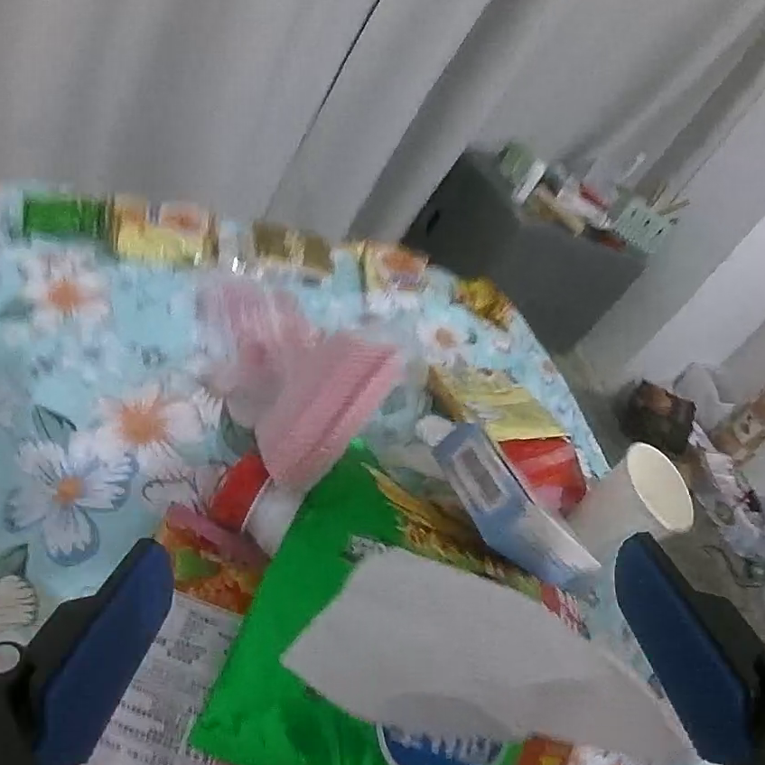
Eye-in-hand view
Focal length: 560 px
Which side of the green wrapper at pixel (x=270, y=674) needs a block so the white paper cup at pixel (x=648, y=493) can't slide sideways into it, left or right, from the camera's view?
=> right
Should the operator aim the camera further right or left to frame the white paper cup at pixel (x=648, y=493) in the middle?
=> right
Suppose the green wrapper at pixel (x=270, y=674) were placed in the white paper cup at pixel (x=648, y=493)'s spot. Would it appear larger in the camera image than it does now?
=> no
Taking image rows numbered from the bottom, is the row of the pink comb at pixel (x=331, y=402) minus the row of the green wrapper at pixel (x=270, y=674) negative or positive?
=> positive
Suppose you list the objects from nearest to farthest relative to the camera. Is the pink comb at pixel (x=331, y=402) listed later than the white paper cup at pixel (x=648, y=493)?
=> no
